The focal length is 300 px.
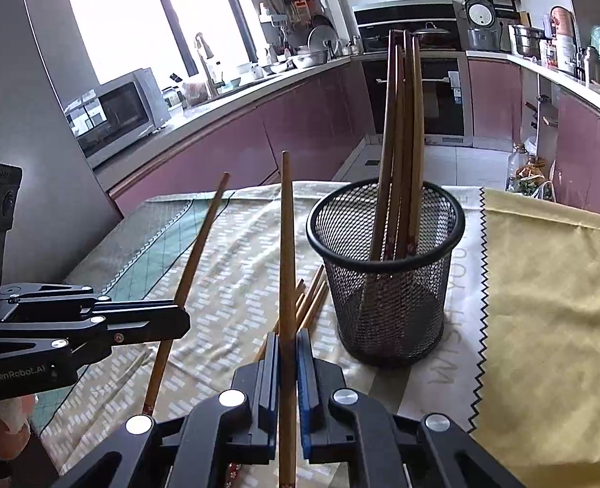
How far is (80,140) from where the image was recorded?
2.297 feet

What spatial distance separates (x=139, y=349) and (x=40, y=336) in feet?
0.567

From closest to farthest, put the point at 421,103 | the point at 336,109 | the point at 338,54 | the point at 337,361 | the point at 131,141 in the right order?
the point at 421,103, the point at 337,361, the point at 131,141, the point at 336,109, the point at 338,54

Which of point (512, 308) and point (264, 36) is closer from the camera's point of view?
point (512, 308)

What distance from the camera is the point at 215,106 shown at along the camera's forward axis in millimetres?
1007

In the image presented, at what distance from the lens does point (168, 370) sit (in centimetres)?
22.3

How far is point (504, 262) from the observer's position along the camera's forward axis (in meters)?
0.222

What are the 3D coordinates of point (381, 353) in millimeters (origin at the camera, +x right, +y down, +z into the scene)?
(53, 69, 178)

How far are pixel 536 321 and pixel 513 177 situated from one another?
156.9 cm

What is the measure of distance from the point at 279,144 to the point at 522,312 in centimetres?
126.4

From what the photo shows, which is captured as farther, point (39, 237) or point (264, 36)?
point (264, 36)

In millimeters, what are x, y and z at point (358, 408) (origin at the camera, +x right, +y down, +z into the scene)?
(16, 44, 71)

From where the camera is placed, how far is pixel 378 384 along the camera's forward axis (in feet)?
0.575

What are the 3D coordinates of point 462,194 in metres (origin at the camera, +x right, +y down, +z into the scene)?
(0.185, -0.059, 0.301)

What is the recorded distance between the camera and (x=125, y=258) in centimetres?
40.3

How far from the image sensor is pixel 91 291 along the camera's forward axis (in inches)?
6.09

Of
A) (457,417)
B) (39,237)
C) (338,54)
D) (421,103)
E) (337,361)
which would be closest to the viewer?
(457,417)

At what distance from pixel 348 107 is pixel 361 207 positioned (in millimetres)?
2214

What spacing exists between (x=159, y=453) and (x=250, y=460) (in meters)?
0.024

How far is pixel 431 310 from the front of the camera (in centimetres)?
15.7

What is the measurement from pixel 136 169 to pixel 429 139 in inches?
86.02

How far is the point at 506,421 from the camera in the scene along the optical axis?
4.92 inches

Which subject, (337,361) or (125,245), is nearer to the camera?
(337,361)
